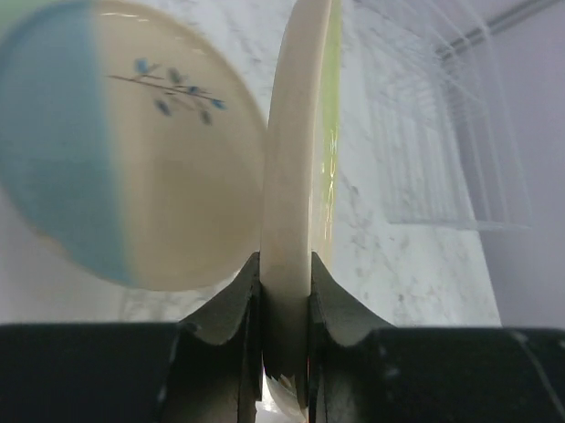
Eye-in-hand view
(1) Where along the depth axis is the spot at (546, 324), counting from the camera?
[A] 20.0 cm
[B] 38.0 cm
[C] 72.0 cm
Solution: C
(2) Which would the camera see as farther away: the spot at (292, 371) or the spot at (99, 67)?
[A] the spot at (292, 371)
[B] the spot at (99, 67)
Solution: B
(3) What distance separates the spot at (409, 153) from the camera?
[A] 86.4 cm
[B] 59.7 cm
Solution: B
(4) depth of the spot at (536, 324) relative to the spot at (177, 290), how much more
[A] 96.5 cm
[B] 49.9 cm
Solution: B
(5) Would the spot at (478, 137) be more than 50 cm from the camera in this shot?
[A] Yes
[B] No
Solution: A
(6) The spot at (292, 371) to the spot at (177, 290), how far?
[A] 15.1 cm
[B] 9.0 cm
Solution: A
